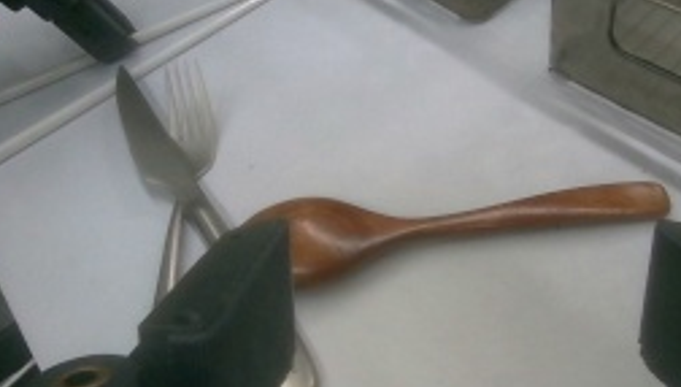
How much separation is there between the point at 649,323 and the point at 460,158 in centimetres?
17.8

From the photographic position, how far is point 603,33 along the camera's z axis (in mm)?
234

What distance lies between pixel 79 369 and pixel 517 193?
0.674 feet

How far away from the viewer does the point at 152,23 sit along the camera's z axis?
0.385m

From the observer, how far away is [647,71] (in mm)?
229

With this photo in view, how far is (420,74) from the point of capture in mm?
302

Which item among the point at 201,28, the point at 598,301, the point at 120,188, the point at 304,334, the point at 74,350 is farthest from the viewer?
the point at 201,28

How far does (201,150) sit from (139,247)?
57 millimetres

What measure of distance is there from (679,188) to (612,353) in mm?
78

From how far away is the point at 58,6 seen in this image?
1.084 ft

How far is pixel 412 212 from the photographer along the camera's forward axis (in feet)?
0.836

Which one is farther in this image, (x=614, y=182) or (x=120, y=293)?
(x=120, y=293)

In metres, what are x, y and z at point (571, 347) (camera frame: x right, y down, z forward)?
(0.084, 0.056, 0.202)

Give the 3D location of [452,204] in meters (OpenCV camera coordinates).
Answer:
(0.049, 0.005, 0.252)

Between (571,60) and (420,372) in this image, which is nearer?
(420,372)

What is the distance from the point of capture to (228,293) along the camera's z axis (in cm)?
7.7

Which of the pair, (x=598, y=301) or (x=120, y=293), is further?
(x=120, y=293)

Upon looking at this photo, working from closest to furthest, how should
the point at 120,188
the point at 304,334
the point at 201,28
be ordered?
the point at 304,334 → the point at 120,188 → the point at 201,28

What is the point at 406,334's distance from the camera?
0.732ft

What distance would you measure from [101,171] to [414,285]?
180mm

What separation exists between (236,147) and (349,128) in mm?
58

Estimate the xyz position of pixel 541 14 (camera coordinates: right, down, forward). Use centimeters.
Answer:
(10.7, -9.5, 30.5)

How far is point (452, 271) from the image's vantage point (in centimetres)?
23.3
